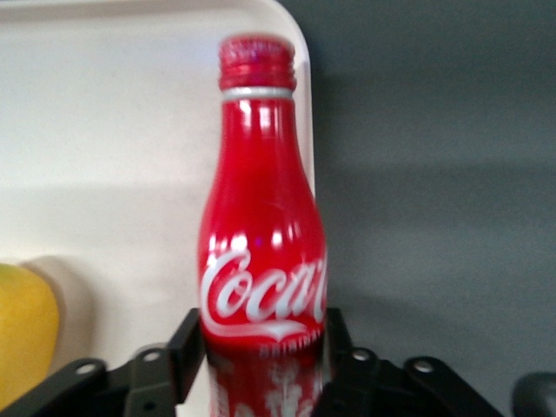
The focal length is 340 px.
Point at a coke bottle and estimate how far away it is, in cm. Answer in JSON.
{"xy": [261, 234], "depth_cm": 10.4}
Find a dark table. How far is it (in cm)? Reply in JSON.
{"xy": [435, 175], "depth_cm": 16.5}
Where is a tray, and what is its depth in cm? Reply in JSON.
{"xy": [103, 131], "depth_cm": 16.7}
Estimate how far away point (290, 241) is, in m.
0.106
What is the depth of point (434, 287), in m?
0.173
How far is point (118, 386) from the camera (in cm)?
9.7
